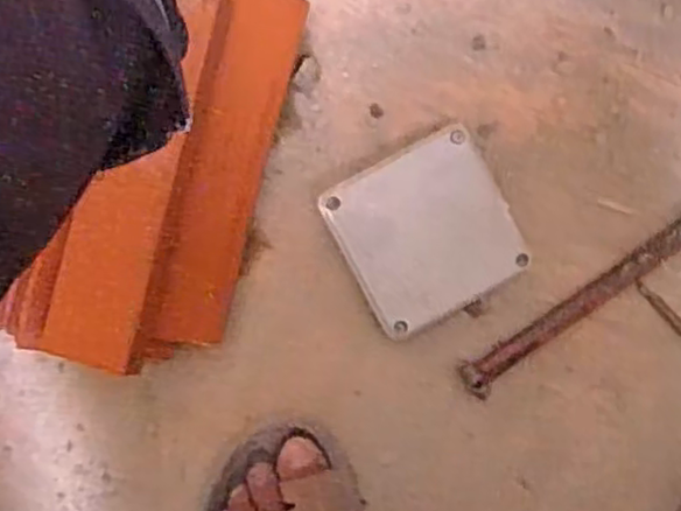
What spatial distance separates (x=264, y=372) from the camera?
52.8cm

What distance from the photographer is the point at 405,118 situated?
0.52 m

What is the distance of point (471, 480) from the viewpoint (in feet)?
1.70

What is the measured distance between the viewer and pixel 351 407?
0.52 m

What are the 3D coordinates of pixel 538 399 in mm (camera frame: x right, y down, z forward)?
(129, 94, 511)

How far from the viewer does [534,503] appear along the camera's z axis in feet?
1.69

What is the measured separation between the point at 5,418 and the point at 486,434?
32.5 centimetres

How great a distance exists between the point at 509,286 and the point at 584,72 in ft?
0.47

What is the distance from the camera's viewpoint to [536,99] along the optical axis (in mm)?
502

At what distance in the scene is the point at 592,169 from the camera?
49.5cm

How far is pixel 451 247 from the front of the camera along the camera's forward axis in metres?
0.50

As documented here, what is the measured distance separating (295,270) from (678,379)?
0.844 ft

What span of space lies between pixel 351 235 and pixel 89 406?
0.22 metres

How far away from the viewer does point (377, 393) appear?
52.0 cm

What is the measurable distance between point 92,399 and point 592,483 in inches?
13.25

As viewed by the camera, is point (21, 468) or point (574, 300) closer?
point (574, 300)

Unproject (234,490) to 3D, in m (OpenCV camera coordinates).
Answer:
(-0.067, 0.151, 0.520)

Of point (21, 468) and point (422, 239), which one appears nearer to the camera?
point (422, 239)

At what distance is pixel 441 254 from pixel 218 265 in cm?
14.1

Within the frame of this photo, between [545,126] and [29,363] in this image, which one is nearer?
[545,126]

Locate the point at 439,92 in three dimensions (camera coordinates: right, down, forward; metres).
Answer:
(0.064, -0.106, 0.514)
